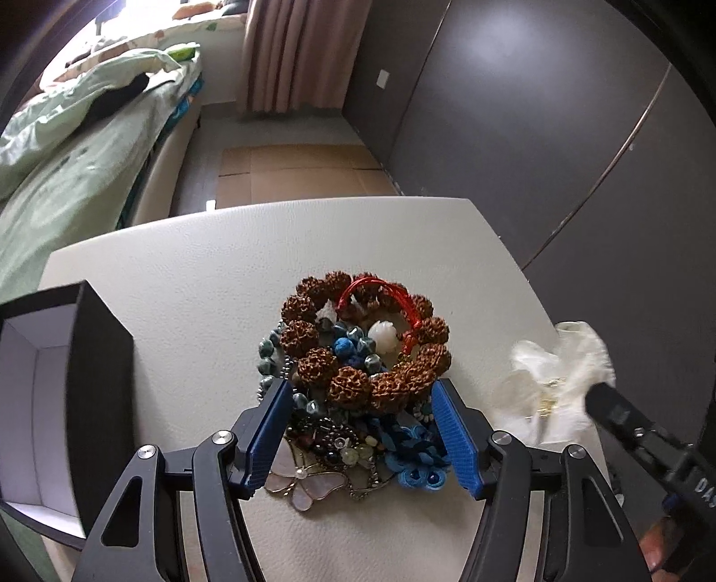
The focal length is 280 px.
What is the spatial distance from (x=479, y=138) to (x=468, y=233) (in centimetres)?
56.1

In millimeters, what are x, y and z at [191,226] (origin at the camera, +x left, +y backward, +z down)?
(126, -172, -64)

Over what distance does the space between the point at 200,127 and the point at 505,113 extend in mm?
1395

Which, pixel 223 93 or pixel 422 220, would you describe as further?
pixel 223 93

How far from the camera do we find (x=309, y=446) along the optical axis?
0.112 meters

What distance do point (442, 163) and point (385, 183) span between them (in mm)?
321

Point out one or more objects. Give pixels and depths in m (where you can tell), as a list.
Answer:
- brown seed-bead bracelet (367, 340)
- green duvet (67, 148)
- shell butterfly pendant (304, 485): 0.109 m
- dark wall panel (537, 134): 0.421 m
- white table (201, 295): 0.148 m
- open black box (53, 403)

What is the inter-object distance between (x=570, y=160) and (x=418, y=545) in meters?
0.640

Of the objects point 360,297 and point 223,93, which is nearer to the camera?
point 360,297

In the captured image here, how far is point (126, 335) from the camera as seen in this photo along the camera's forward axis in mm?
111

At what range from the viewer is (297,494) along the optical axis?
0.351 ft

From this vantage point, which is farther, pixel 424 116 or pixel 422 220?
pixel 424 116

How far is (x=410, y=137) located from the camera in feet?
2.779

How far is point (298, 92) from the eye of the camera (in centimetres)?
106.6

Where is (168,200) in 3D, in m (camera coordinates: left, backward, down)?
(0.519, -0.570, -0.300)

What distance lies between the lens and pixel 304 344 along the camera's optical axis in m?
0.124

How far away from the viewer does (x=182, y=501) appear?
89 millimetres

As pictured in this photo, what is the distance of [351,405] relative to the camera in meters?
0.109
